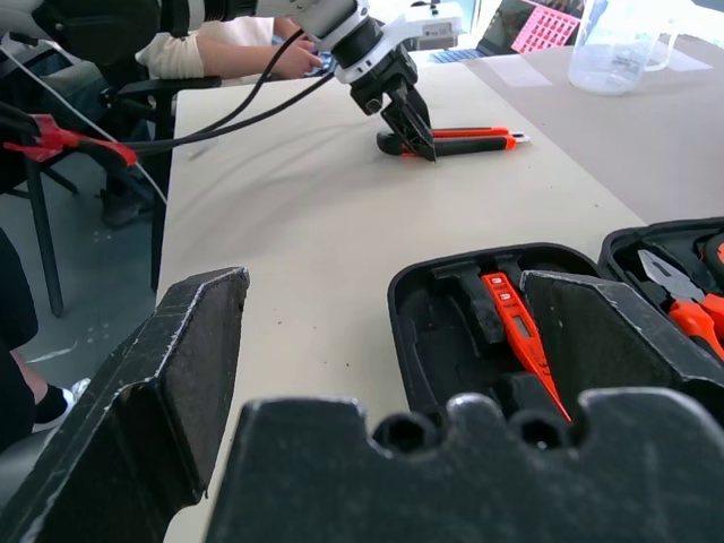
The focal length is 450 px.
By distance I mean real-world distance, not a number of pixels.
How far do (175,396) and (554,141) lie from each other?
0.493m

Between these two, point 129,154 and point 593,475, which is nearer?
point 593,475

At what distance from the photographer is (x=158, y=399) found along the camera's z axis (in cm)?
5.8

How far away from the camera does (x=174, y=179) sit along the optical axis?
425 mm

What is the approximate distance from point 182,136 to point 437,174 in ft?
0.911

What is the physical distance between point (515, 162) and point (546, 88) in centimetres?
20.6

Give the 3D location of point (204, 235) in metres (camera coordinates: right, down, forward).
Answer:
(-0.123, -0.028, 0.363)

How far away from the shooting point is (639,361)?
6.3cm

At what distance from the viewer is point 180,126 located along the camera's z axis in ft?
1.647

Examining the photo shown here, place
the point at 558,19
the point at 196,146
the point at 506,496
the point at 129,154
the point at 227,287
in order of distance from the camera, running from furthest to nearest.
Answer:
1. the point at 558,19
2. the point at 196,146
3. the point at 129,154
4. the point at 227,287
5. the point at 506,496

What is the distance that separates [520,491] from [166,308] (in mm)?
54

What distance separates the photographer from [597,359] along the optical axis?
0.074 meters

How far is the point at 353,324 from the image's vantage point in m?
0.293

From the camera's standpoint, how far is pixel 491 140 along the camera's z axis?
445mm

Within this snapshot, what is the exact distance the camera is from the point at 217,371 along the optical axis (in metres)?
0.079

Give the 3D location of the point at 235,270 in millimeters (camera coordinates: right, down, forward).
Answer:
(-25, 0, 95)

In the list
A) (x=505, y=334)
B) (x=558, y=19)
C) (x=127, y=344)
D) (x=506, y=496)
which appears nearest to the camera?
(x=506, y=496)

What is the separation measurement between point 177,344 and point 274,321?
0.235 metres

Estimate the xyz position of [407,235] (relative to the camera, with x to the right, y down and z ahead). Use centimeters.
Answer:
(4.1, -2.8, 35.7)

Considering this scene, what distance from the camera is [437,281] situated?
289 millimetres

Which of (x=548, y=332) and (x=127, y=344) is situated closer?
(x=127, y=344)

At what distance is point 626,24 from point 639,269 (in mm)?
380
